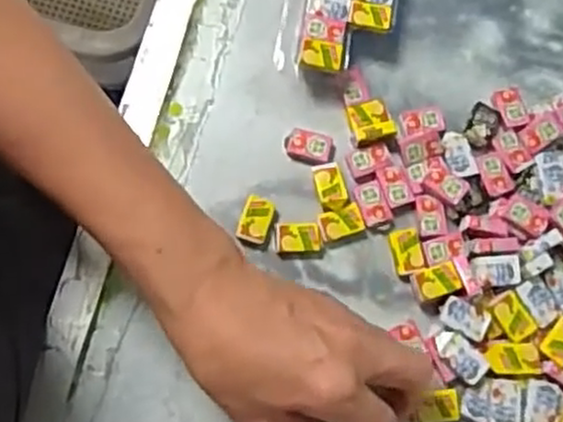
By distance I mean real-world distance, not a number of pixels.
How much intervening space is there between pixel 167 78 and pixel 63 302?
0.150m

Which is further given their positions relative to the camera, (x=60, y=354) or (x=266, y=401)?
(x=60, y=354)

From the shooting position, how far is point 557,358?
413 mm

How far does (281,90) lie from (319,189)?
7.0 centimetres

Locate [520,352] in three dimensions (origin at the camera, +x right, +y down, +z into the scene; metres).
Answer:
(0.135, 0.079, 0.415)

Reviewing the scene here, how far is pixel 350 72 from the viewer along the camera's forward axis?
45.6 cm

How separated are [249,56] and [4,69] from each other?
0.175m

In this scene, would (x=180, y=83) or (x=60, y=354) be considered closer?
(x=60, y=354)

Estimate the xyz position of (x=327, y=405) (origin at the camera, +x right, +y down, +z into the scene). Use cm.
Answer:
(2.1, 8.9, 34.3)

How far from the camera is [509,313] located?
42.1 cm

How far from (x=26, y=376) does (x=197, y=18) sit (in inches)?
9.42

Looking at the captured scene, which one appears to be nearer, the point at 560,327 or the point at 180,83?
the point at 560,327

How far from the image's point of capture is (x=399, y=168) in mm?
447

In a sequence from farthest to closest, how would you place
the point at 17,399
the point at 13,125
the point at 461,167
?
the point at 461,167 > the point at 17,399 > the point at 13,125

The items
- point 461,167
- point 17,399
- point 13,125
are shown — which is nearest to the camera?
point 13,125

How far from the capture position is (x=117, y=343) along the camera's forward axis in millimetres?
425

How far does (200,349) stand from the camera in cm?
34.6

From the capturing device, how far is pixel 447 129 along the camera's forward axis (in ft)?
1.510

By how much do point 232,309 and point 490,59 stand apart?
253 mm

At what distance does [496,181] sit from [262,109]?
0.501ft

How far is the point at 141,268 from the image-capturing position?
1.138ft

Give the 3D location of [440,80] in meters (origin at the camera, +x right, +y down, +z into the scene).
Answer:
(0.105, -0.086, 0.471)

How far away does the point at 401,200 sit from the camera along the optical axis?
44.3 centimetres
